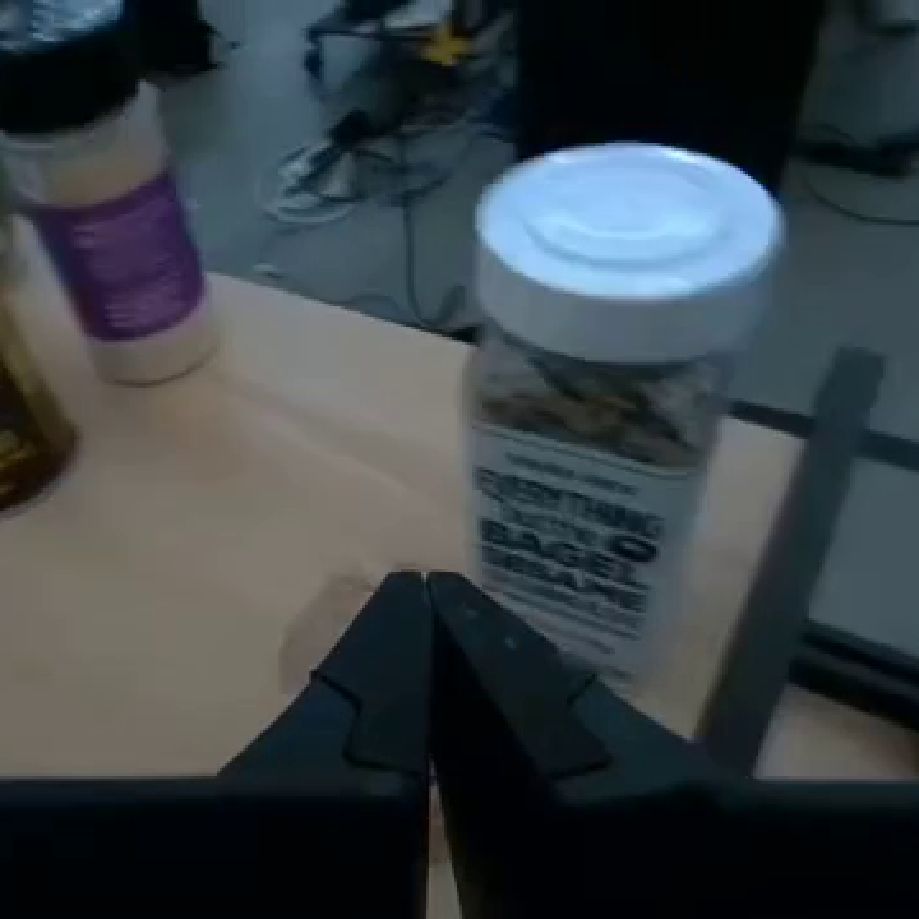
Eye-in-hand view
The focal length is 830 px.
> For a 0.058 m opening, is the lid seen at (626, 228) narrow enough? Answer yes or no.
yes
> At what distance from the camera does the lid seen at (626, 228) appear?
0.123 m
